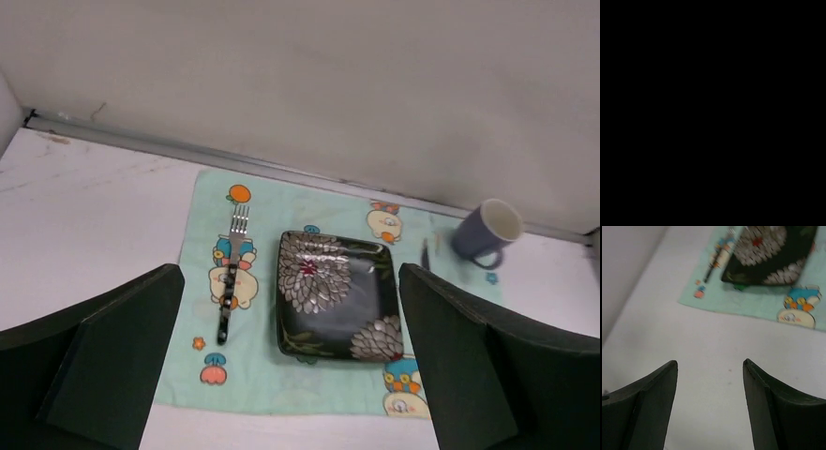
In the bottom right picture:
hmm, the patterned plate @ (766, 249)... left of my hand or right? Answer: right
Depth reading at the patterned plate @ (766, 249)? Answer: around 44.5 cm
